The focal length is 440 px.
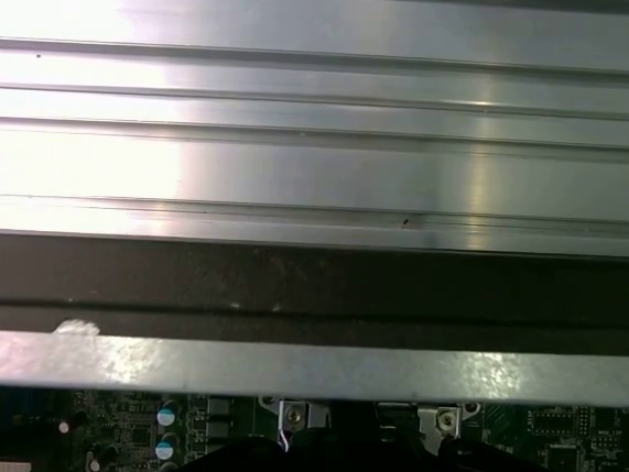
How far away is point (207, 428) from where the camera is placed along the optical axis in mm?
197

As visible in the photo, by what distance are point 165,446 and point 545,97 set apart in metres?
0.254

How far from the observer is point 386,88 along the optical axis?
22.5 centimetres

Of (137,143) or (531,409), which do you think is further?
(137,143)

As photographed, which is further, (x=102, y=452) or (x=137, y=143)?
(x=137, y=143)

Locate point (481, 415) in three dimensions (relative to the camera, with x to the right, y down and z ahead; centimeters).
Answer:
(7.9, 8.5, 20.3)

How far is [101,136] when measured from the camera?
0.223 metres

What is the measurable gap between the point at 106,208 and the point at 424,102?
0.571ft

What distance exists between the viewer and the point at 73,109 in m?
0.220

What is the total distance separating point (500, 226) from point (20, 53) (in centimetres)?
26.5

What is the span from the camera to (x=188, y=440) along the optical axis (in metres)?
0.202

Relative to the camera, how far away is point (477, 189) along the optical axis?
234 mm

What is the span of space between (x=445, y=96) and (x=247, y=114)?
0.339ft

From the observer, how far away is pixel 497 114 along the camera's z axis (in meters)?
0.229

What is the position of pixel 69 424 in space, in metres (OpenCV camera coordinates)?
(-0.110, 0.085, 0.197)

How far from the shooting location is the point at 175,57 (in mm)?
221
